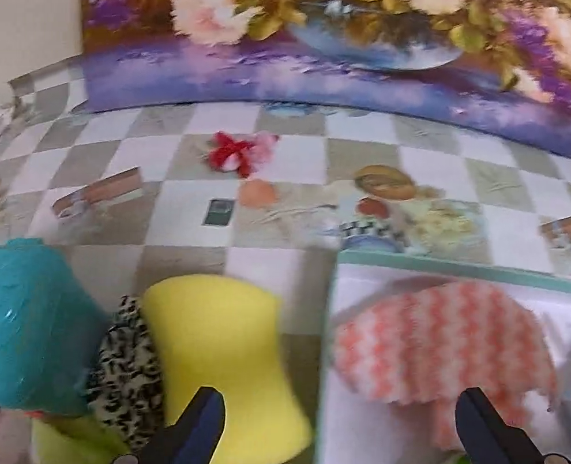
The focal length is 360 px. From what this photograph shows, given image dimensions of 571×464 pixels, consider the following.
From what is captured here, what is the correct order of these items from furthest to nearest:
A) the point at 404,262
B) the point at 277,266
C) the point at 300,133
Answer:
the point at 300,133 > the point at 277,266 > the point at 404,262

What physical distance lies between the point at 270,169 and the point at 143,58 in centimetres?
19.9

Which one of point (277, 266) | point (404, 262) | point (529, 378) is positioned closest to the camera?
point (529, 378)

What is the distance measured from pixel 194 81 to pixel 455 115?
0.275 metres

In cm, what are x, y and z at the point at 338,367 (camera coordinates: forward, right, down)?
(18.4, 2.9, 7.5)

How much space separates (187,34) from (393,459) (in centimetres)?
39.3

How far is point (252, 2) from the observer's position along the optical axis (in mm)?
287

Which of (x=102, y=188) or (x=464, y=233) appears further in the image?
(x=102, y=188)

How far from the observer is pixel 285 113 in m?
0.340

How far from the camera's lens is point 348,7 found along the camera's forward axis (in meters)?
0.284

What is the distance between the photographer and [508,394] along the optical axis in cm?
13.3

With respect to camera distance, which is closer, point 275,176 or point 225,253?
point 225,253

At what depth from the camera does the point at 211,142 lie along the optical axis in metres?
0.314

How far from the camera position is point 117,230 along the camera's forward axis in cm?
25.9

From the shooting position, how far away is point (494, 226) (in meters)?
0.261

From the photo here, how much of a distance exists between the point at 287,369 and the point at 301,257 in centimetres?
7.8

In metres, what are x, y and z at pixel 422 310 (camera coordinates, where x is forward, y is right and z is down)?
(0.186, 0.077, 0.043)

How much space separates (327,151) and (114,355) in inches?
9.13

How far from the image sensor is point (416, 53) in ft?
0.992

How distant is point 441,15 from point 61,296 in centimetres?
37.0

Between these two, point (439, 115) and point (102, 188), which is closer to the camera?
point (102, 188)

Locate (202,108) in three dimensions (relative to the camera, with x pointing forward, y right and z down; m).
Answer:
(0.348, -0.088, -0.130)

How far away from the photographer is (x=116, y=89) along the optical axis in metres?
0.343
